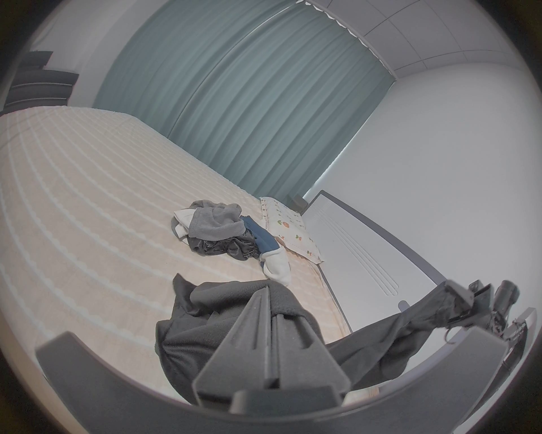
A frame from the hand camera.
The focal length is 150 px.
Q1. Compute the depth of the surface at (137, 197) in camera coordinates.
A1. 37.8 cm

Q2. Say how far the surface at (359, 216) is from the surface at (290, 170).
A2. 101.8 cm

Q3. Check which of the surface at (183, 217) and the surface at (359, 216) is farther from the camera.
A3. the surface at (359, 216)

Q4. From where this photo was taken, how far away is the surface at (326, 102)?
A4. 131.9 cm

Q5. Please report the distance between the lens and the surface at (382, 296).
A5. 47.6 cm

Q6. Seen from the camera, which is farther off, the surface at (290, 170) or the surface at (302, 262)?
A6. the surface at (290, 170)

